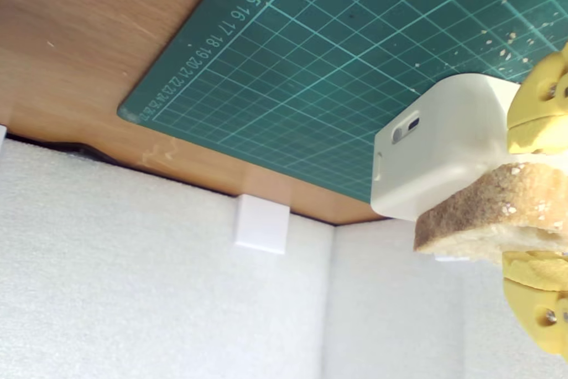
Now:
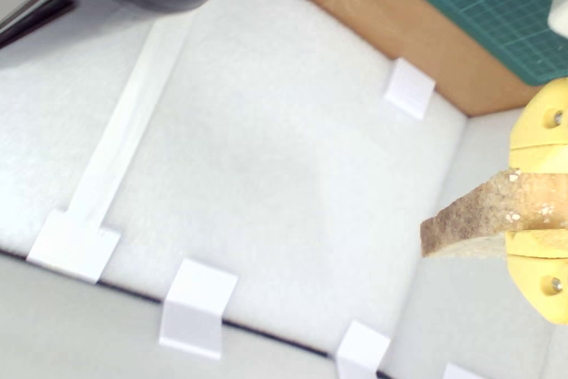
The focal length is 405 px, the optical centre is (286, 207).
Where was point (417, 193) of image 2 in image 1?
[303, 332]
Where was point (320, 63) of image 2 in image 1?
[146, 235]
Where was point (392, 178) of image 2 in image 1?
[270, 329]
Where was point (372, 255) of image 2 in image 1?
out of view
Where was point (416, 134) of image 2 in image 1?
[285, 269]
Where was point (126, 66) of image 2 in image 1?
out of view
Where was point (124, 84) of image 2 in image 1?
out of view
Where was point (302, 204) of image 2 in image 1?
out of view
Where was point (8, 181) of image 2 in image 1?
out of view
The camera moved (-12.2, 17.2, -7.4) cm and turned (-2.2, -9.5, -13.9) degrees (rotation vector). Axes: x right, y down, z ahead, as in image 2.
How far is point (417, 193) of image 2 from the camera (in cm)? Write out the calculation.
Same point in image 1: (303, 332)
Lens distortion: small
Without the rotation = (303, 332) rotated by (2.2, 9.5, 13.9) degrees = (341, 326)
Shift in y = 326 − 193 = 133 px
Pixels from centre = 326 − 207 = 119 px
Depth = (focal length × move down − pixels from centre × move ahead) / shift = (405 × 17.2 − 119 × (-7.4)) / 133 = (6966 − (-880.6)) / 133 = 7846.6 / 133 = 59.0 cm
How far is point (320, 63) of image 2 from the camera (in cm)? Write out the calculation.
Same point in image 1: (146, 235)
Lens distortion: small
Without the rotation = (146, 235) rotated by (2.2, 9.5, 13.9) degrees = (217, 194)
Shift in y = 194 − 63 = 131 px
Pixels from centre = 194 − 207 = -13 px
Depth = (focal length × move down − pixels from centre × move ahead) / shift = (405 × 17.2 − (-13) × (-7.4)) / 131 = (6966 − 96.2) / 131 = 6869.8 / 131 = 52.4 cm
